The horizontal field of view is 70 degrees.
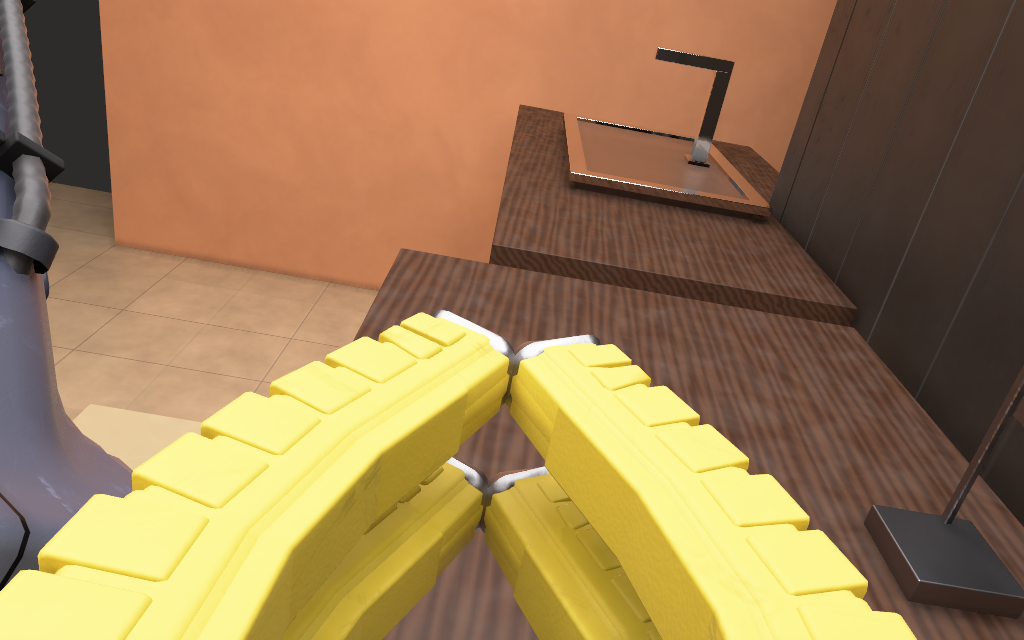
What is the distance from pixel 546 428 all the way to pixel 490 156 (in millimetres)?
2801

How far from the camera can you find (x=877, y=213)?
4.142 feet

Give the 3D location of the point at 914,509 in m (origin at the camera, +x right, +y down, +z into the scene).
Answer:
(0.416, 0.196, 0.762)

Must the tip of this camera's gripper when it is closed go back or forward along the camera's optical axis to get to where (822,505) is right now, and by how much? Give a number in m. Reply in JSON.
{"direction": "forward", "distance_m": 0.595}

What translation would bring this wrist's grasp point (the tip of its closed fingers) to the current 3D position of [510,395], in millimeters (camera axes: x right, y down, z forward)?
(3, -8, -12)

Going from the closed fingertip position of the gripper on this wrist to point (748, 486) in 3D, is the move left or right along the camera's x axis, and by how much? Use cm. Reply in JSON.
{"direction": "right", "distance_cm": 3.6}

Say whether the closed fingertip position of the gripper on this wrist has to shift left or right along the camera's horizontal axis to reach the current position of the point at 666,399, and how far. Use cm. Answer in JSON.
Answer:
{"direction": "right", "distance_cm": 2.8}

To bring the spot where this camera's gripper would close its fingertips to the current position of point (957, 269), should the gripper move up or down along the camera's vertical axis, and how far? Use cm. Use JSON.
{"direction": "up", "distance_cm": 9.1}

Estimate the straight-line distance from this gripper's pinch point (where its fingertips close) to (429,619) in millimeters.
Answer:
438

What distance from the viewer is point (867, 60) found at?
1400 millimetres

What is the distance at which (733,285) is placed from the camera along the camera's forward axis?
4.172ft

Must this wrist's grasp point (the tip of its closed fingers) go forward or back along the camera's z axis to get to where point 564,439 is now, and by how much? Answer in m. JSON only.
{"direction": "back", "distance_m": 0.029}

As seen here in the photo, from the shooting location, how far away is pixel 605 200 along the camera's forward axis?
5.305 feet

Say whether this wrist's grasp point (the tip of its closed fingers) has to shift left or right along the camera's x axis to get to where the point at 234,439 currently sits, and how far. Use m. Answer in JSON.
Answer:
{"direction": "left", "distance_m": 0.032}

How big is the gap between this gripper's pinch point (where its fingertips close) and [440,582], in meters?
0.460

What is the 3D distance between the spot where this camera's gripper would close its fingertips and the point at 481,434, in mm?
612

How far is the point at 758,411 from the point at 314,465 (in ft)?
2.839

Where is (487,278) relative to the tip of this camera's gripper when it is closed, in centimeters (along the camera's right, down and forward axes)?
(-3.4, -8.4, 96.9)

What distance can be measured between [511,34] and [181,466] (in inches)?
109.05

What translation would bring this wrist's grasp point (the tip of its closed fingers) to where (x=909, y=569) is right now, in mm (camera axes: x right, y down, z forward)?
(348, 195, 495)
